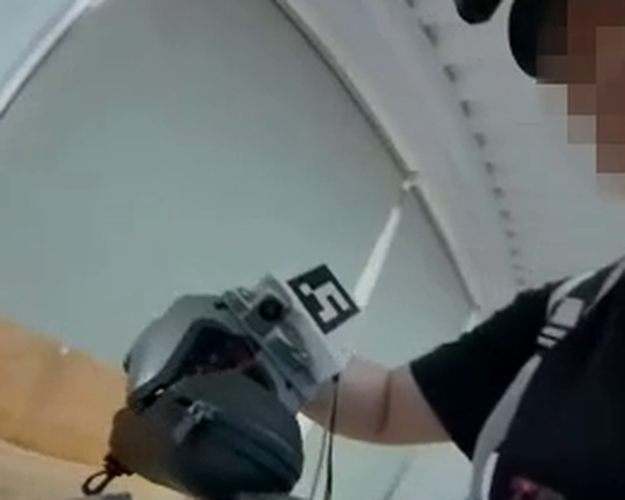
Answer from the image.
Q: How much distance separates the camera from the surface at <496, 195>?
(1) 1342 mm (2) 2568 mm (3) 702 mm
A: (2)
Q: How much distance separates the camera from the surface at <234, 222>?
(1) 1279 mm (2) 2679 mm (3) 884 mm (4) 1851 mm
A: (1)
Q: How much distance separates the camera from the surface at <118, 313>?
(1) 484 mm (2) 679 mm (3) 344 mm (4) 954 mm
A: (4)
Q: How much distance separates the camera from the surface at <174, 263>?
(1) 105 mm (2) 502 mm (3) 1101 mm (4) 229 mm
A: (3)
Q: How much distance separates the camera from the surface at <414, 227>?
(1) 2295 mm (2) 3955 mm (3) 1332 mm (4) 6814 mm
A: (1)
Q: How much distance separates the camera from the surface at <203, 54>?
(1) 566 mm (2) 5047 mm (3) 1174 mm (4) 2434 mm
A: (3)
